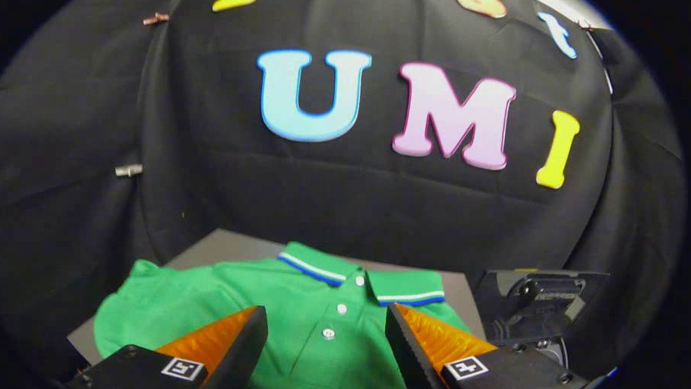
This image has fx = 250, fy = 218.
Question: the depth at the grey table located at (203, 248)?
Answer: 329 millimetres

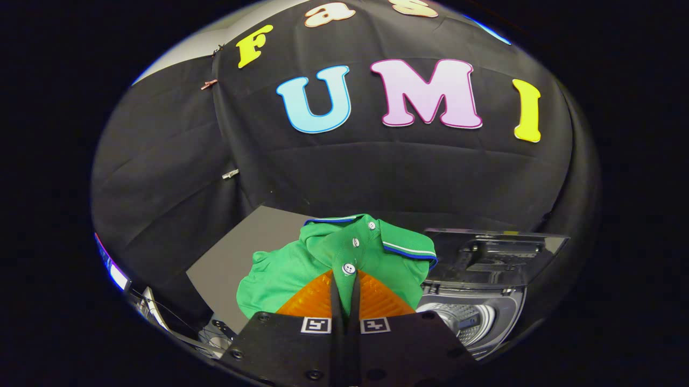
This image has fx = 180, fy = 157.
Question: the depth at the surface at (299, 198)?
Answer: 1087 millimetres

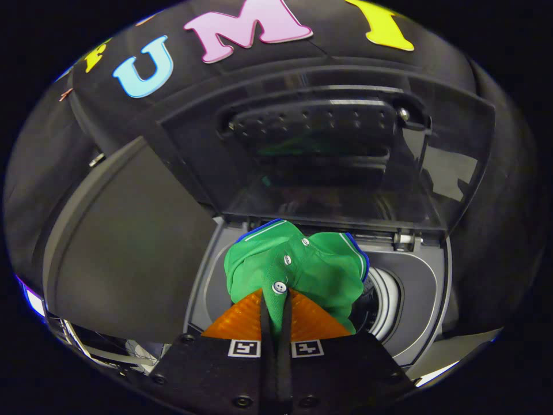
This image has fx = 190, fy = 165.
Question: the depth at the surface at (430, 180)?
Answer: 132 millimetres

